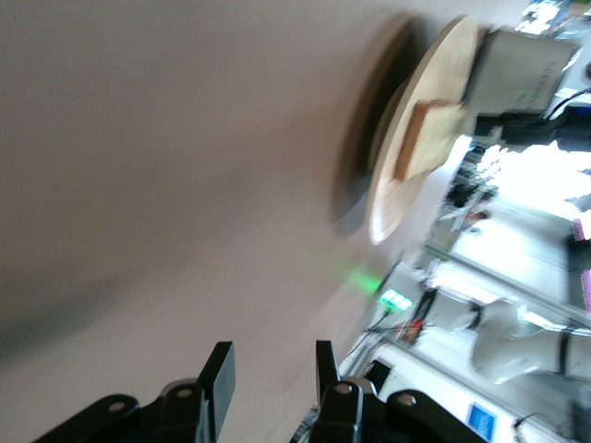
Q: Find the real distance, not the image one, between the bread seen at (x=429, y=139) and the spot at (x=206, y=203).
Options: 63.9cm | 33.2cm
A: 33.2cm
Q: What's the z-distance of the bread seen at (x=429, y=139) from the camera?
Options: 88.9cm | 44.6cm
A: 44.6cm
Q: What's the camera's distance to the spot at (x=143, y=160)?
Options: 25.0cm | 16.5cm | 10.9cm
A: 16.5cm
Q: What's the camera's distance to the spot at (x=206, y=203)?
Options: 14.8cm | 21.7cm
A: 21.7cm
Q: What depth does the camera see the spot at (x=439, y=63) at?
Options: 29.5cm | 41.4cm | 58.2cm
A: 41.4cm
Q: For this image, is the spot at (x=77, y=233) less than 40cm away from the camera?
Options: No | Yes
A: Yes
